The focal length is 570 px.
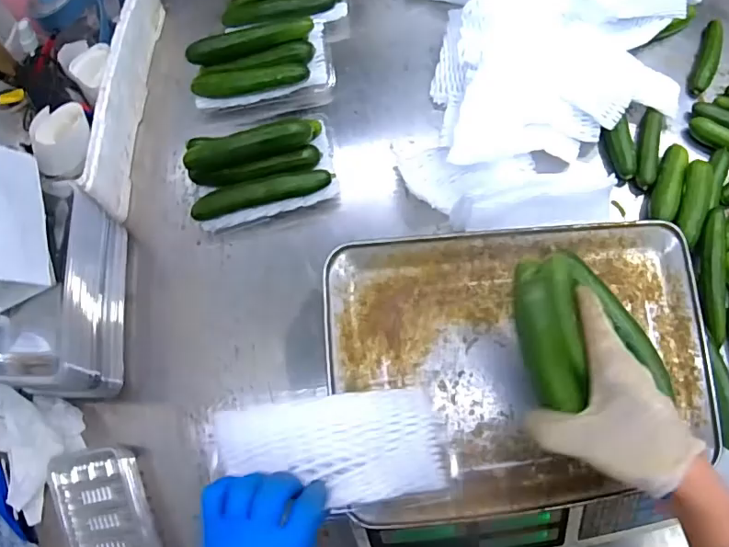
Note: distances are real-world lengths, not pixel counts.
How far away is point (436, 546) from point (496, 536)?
0.184 ft

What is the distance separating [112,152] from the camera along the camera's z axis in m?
0.608

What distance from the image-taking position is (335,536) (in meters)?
0.530

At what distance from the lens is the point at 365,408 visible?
403 millimetres

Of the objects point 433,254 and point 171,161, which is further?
point 171,161

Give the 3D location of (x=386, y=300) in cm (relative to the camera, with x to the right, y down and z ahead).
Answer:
(1.9, 2.3, 48.4)

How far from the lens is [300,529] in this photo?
33.5cm

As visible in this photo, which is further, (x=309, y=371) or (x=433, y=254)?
(x=309, y=371)

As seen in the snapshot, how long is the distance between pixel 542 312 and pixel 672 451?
131mm

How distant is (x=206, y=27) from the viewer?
78.9 cm

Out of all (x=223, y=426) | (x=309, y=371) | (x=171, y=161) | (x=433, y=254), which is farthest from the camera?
(x=171, y=161)

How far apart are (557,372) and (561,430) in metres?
0.039

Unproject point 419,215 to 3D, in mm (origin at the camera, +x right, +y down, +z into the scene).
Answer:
(60, -63, 615)

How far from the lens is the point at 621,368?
0.344 meters

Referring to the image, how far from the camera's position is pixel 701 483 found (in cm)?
30.3

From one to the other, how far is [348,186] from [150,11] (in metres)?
0.386

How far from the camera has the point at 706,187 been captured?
54.7 cm

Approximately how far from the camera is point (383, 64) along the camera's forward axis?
2.253 ft

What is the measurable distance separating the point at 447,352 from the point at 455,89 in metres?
0.329

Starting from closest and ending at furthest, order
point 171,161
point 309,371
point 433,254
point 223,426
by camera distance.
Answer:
point 223,426 < point 433,254 < point 309,371 < point 171,161

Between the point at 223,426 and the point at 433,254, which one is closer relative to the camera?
the point at 223,426

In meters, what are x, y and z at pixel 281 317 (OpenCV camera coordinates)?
(-0.090, 0.047, 0.599)

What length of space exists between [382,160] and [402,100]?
0.089 metres
